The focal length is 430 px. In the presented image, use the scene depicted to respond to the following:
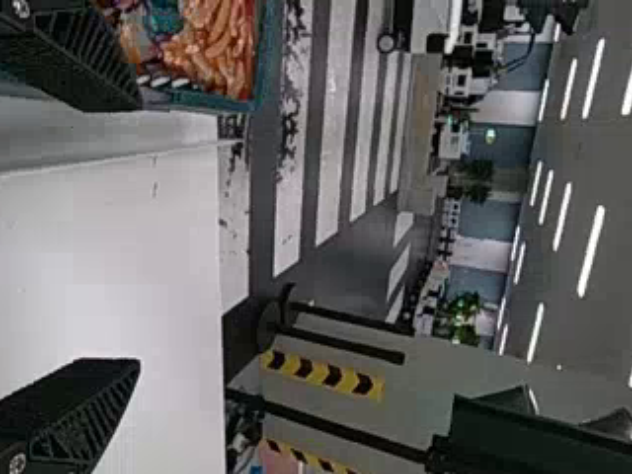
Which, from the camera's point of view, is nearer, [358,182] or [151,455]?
[151,455]

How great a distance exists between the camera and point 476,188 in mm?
14505

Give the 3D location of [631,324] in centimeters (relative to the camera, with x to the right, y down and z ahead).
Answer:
(297.8, 83.3, 411.9)

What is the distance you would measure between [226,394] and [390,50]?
11.817 ft

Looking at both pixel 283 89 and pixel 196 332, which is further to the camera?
pixel 283 89

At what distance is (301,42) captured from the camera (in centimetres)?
258.4

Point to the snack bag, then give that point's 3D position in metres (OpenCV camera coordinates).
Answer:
(204, 44), at (-0.095, -0.165, 0.360)

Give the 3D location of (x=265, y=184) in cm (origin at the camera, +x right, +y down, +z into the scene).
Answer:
(-29.1, -30.1, 245.1)

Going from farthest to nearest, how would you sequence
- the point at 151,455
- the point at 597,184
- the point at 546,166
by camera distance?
the point at 546,166
the point at 597,184
the point at 151,455

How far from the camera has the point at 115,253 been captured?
487 mm

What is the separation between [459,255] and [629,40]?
10.160m

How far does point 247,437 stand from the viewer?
2.628m

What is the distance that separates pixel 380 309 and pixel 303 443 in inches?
164.95

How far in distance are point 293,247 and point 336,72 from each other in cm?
138.4

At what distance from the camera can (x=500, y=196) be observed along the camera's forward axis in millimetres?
14514

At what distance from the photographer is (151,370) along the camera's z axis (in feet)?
1.903

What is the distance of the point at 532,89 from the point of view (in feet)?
44.760

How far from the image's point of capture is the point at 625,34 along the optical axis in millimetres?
5945
